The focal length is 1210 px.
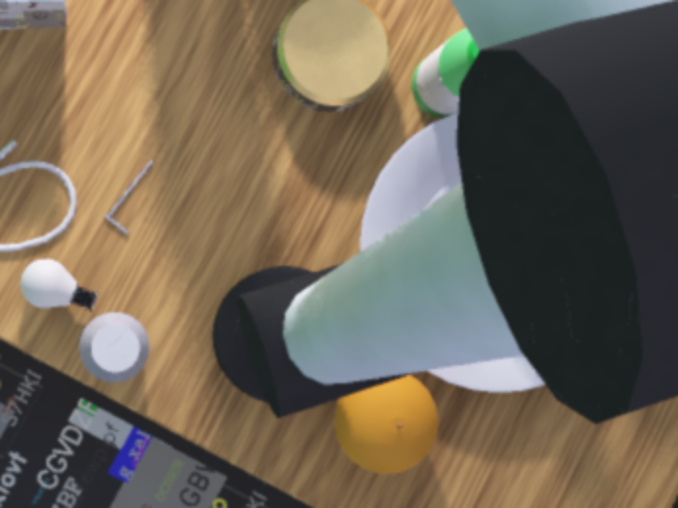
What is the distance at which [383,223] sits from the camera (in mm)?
903

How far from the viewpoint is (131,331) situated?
0.750 meters

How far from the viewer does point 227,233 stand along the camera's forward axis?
2.933 ft

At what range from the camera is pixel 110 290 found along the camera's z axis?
0.874 meters

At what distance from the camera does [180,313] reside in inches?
34.78

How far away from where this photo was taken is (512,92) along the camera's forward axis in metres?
0.231

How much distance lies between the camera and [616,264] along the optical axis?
21.0 cm
